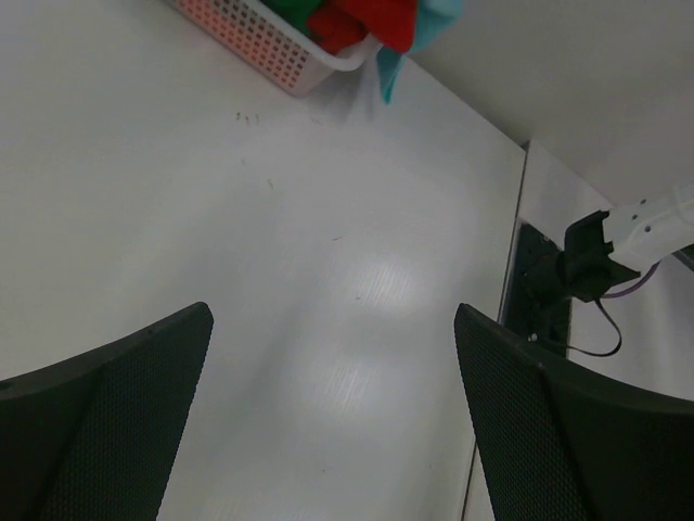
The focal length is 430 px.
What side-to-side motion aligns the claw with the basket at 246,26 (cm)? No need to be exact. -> The off-center distance of the basket at 246,26 from the gripper centerline is 10 centimeters left.
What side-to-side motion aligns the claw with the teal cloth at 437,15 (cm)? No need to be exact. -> The off-center distance of the teal cloth at 437,15 from the gripper centerline is 10 centimeters right.
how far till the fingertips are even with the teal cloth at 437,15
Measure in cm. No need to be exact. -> Measured along the approach axis, the fingertips are short of the teal cloth at 437,15 by 39 centimeters.
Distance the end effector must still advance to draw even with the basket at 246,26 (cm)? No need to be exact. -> To be level with the basket at 246,26, the gripper must still advance 39 centimeters.
